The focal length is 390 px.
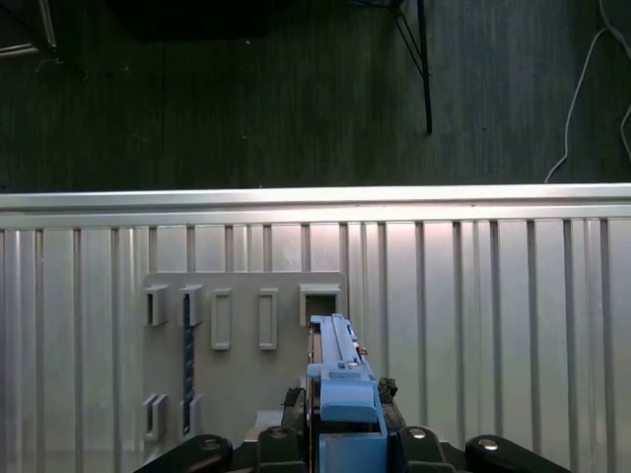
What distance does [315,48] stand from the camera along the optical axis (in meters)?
1.23

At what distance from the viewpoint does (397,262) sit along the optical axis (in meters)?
0.41

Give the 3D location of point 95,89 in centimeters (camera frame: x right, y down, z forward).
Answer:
(-69.2, -48.4, 122.2)

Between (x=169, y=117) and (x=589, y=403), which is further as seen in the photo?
(x=169, y=117)

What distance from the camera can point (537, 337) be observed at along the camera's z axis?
0.41m

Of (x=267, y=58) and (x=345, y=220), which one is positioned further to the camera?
(x=267, y=58)

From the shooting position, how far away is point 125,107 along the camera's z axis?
1.22m

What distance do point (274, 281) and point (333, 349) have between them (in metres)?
0.21

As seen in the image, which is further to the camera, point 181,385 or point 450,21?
point 450,21

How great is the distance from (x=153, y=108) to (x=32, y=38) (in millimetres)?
333

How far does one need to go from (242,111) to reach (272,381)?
39.92 inches

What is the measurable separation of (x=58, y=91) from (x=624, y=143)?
1822 mm

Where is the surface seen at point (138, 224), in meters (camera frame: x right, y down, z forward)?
(-0.181, -0.018, 0.401)

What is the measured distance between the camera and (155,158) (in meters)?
1.22

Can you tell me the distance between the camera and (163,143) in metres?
1.22

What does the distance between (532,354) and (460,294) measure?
99 mm

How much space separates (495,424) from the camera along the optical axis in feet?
1.33

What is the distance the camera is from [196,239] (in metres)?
0.40

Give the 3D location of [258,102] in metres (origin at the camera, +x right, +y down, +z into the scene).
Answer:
(-0.174, -0.437, 1.226)

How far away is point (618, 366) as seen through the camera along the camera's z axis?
409 millimetres

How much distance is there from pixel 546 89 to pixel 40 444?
1.52 metres
